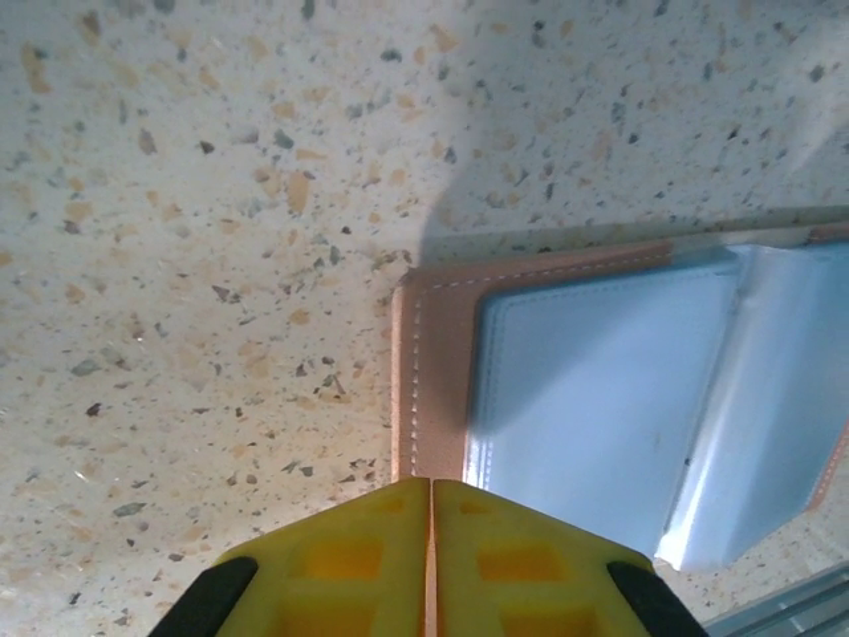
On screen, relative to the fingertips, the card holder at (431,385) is higher.
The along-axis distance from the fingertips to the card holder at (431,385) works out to 0.4 inches.
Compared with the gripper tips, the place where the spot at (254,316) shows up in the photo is higher.
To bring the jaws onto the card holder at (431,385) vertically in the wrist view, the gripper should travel 0.8 inches up.
